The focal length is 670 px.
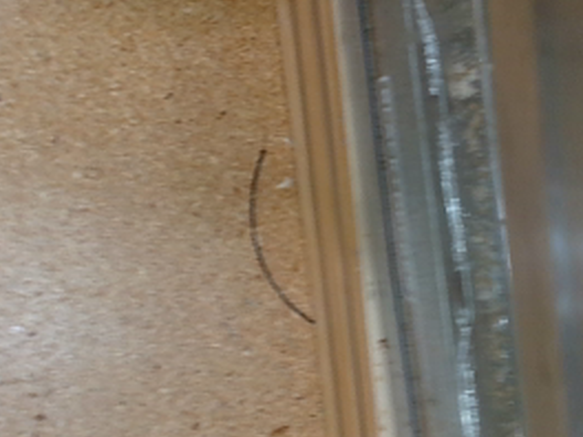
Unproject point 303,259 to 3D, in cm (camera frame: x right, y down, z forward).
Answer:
(0.5, 1.7, 28.6)

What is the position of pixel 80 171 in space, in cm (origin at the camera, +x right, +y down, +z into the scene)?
(-7.9, -1.8, 25.8)

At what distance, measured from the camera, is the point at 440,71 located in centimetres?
20.0

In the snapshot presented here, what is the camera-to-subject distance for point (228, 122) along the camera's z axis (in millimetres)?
272

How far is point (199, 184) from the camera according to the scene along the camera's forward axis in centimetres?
27.1

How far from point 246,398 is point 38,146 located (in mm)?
128

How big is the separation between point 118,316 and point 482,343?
13.8 centimetres

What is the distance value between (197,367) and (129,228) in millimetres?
62

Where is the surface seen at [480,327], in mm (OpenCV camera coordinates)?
(58, 34, 207)

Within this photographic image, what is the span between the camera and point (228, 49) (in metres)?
0.270

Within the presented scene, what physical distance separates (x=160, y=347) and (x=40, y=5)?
0.135 m

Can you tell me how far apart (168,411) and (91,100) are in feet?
0.409

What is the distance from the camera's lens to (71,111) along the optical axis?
0.839ft

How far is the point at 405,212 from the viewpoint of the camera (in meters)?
0.210

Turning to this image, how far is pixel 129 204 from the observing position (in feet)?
0.866

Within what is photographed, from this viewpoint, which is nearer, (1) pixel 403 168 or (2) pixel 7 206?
(1) pixel 403 168

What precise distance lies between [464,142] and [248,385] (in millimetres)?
141

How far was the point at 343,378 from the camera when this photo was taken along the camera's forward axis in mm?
261

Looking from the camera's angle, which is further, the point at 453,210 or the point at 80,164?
the point at 80,164

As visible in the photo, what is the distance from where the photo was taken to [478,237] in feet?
0.669
